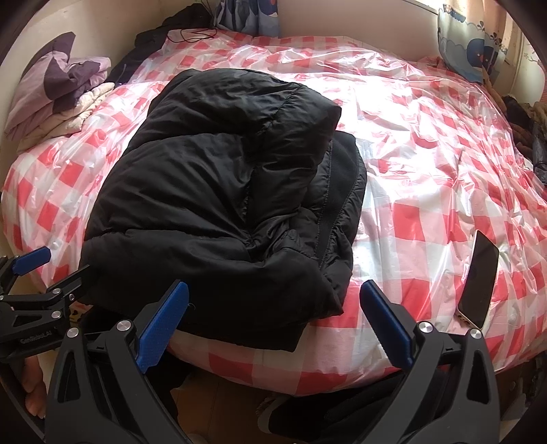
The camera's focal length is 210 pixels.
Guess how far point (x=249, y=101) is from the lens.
Around 18 centimeters
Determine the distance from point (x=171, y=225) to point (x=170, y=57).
Around 93 centimeters
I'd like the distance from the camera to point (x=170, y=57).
Around 62 centimeters
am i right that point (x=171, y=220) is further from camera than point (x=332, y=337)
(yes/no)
No
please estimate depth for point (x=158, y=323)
Around 7 centimeters
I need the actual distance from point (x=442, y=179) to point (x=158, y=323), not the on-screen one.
Around 45 centimeters
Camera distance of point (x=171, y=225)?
Around 14 centimeters
